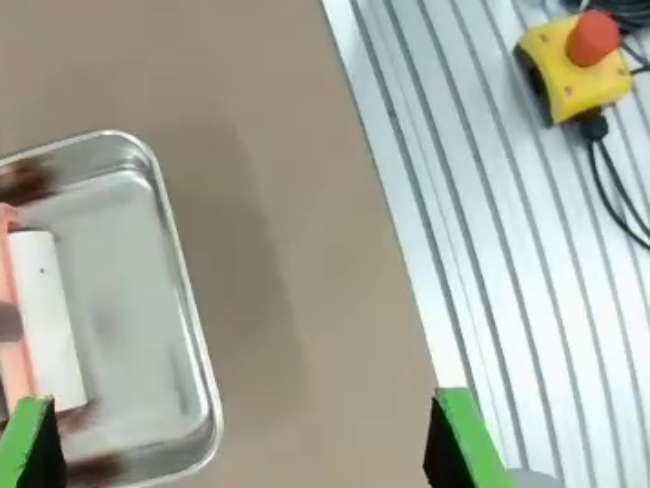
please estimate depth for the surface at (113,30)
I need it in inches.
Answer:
~15.4 inches
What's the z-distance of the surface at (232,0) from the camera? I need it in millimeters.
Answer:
~399 millimeters
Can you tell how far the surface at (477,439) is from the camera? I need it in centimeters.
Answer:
~11.6 centimeters
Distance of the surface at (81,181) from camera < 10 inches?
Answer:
nope
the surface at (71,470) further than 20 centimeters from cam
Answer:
yep
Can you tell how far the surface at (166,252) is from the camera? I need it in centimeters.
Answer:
~37.6 centimeters
